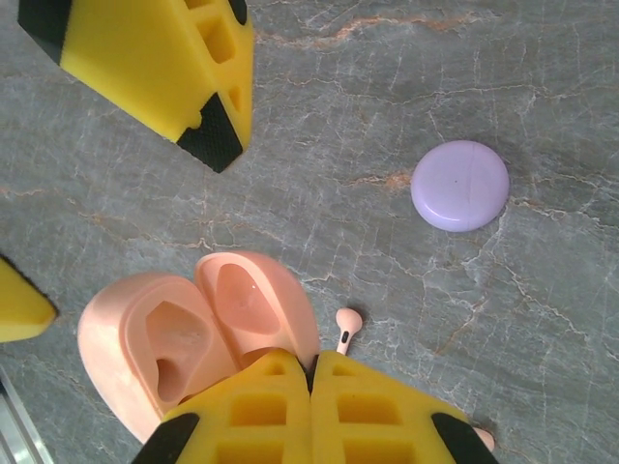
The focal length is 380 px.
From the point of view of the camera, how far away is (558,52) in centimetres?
20.2

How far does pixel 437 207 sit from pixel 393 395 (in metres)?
0.145

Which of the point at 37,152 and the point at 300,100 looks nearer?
the point at 300,100

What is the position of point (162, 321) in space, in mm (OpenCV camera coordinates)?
(-32, 19, 79)

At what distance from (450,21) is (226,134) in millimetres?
198

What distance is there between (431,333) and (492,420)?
52 millimetres

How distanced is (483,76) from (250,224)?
0.175 metres

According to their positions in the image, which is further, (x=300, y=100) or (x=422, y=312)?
(x=300, y=100)

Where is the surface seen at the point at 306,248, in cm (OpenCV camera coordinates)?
(-0.5, 1.3, 24.9)

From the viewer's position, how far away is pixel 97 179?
0.344 metres

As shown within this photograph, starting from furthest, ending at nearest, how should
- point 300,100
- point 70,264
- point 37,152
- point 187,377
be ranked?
point 37,152
point 70,264
point 300,100
point 187,377

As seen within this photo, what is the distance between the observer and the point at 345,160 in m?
0.245

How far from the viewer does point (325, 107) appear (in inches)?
10.08

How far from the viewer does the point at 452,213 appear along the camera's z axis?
0.196m

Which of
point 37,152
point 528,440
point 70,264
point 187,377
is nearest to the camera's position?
point 187,377

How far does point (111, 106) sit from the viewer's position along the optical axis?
34.9 centimetres

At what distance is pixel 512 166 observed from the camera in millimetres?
204

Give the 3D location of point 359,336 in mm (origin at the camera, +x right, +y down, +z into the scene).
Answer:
(28, 65, 228)

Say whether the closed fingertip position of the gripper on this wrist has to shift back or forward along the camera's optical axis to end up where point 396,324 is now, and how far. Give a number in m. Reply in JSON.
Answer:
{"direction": "forward", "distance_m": 0.126}

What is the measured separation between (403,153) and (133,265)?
0.232m

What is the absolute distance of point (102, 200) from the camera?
338 mm

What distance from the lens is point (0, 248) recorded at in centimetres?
39.5

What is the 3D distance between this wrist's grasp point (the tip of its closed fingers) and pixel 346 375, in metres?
0.017

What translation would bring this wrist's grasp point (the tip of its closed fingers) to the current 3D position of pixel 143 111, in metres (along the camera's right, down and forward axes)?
(-0.043, -0.065, 0.002)

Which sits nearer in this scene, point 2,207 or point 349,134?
point 349,134

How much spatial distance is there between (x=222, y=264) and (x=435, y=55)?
209 millimetres

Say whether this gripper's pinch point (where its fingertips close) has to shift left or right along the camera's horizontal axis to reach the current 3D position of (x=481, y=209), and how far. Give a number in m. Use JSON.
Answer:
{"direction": "right", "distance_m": 0.084}
